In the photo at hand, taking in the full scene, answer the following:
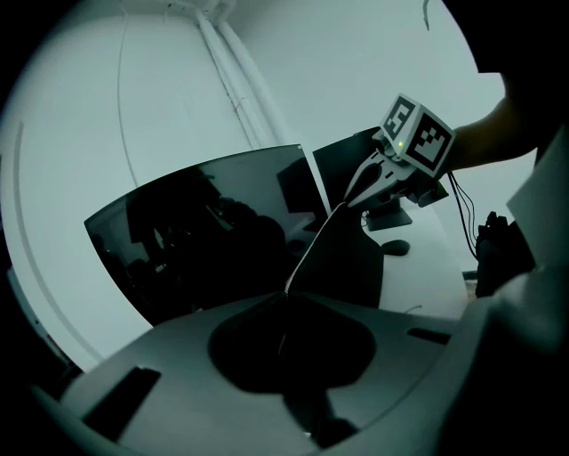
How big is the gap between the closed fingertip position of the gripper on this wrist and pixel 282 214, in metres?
0.279

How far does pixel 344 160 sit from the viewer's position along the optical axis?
547 millimetres

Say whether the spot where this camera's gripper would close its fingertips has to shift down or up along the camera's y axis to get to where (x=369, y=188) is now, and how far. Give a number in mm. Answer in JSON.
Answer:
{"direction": "up", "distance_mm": 113}

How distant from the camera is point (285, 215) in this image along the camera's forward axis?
0.381 m

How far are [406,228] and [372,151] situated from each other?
36.6 centimetres

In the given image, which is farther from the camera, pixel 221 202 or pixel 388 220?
pixel 388 220

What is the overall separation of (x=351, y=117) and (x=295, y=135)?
1.334 feet

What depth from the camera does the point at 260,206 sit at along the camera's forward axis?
32.2 cm

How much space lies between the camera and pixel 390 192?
0.156m

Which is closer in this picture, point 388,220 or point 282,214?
point 282,214

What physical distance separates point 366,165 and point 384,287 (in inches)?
13.30

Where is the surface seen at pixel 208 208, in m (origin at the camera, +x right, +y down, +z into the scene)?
(-0.150, -0.037, 0.237)

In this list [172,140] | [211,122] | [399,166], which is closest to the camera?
[399,166]

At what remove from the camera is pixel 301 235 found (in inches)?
16.86

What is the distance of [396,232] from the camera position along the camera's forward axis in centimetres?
48.2

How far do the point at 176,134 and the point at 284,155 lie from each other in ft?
1.348

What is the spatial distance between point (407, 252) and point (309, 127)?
0.930 m

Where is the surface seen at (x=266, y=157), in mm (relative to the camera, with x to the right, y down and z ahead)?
(-54, -195, 341)

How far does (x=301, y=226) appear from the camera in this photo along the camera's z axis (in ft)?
1.412

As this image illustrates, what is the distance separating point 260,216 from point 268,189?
8.1 centimetres

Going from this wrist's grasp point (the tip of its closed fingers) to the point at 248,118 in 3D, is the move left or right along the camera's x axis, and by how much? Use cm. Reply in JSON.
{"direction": "left", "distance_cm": 17.6}

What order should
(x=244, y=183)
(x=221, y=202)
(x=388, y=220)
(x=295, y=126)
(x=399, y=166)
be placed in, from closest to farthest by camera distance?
(x=399, y=166) < (x=221, y=202) < (x=244, y=183) < (x=388, y=220) < (x=295, y=126)

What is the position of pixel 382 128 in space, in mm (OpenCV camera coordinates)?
(137, -140, 138)

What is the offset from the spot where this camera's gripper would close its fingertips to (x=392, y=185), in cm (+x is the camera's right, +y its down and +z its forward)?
(13.2, -10.9, 3.5)

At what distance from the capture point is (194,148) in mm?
397

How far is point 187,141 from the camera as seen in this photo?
375 mm

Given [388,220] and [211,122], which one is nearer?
[211,122]
